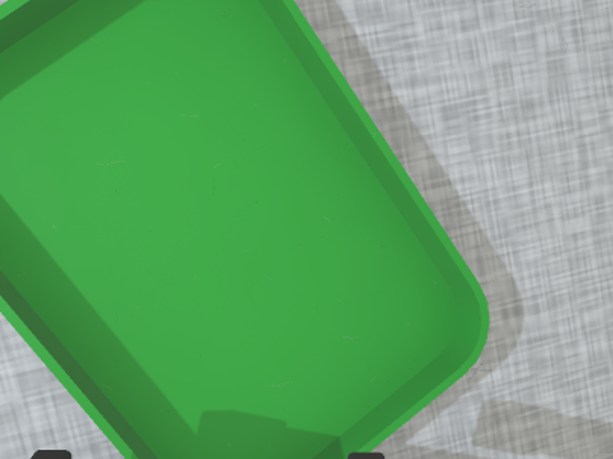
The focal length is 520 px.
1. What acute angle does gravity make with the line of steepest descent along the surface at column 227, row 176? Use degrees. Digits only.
90
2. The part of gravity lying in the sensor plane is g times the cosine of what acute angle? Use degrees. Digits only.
76
